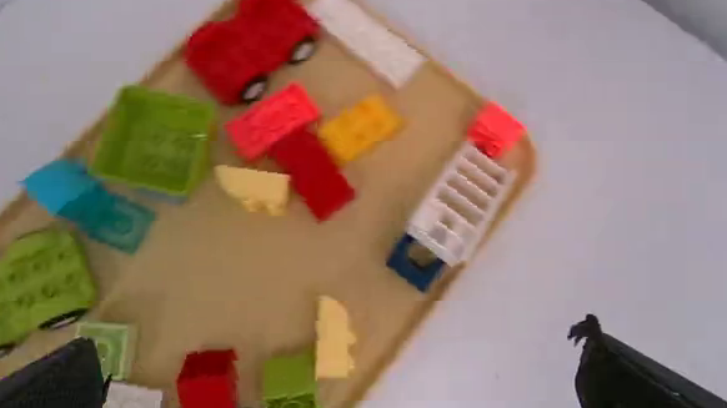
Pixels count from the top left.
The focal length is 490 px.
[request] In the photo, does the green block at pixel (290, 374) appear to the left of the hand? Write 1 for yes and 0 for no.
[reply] 1
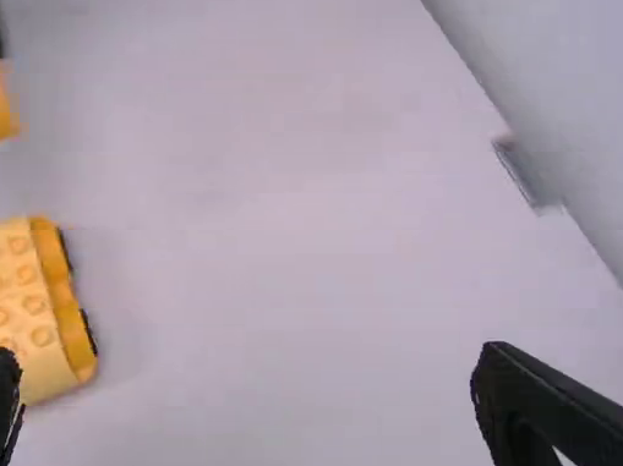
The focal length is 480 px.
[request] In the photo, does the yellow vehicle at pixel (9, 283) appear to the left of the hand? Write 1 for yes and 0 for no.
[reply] 1
